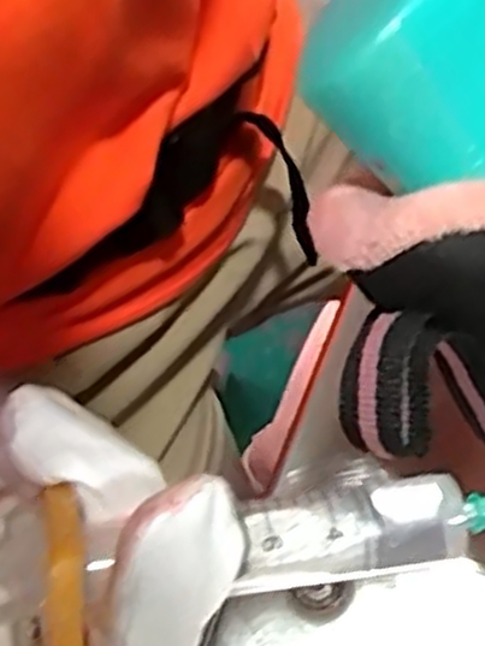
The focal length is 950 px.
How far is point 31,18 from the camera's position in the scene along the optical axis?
0.850 feet

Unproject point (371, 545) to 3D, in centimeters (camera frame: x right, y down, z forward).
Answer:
(2.3, 4.0, 16.8)

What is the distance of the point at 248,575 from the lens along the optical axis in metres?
0.17

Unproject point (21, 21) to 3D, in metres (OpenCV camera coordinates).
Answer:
(-0.057, -0.078, 0.257)

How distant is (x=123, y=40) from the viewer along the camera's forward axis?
300 mm

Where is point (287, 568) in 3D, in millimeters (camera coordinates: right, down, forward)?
(8, 44, 166)

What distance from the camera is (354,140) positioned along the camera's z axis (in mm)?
152

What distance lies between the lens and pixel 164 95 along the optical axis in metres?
0.35

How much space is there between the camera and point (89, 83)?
30.0 centimetres

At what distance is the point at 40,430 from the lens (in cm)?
17.3

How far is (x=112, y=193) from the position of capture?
1.099ft

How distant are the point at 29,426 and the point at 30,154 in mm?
141

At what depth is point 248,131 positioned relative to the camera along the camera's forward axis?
427 mm
